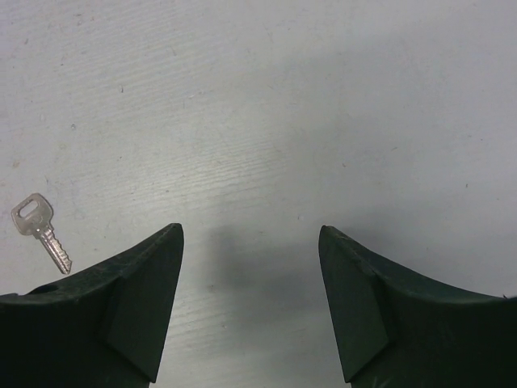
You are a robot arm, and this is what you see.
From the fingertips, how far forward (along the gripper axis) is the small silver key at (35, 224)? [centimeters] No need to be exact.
3 centimeters
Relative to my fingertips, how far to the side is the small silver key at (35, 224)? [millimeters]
133 millimeters left
